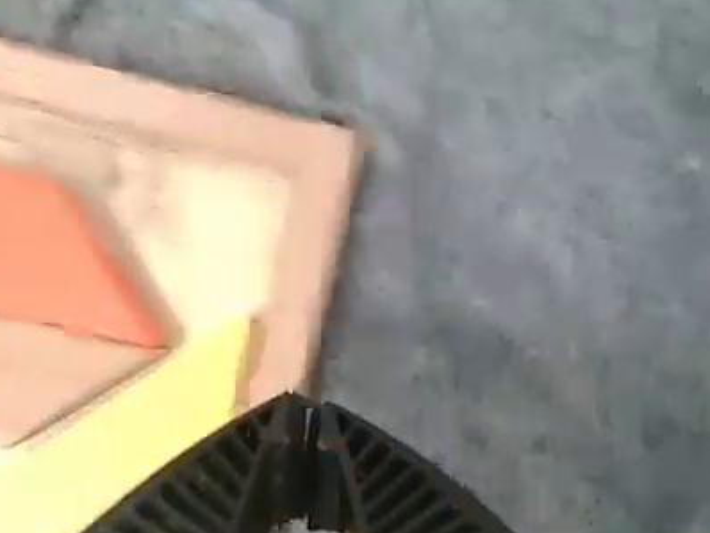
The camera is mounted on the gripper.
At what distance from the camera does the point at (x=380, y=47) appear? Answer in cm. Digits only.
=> 16.5
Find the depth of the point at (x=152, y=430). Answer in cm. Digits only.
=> 15.4
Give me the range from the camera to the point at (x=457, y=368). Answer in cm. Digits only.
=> 16.3
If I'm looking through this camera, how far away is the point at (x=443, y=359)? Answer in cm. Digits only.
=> 16.3
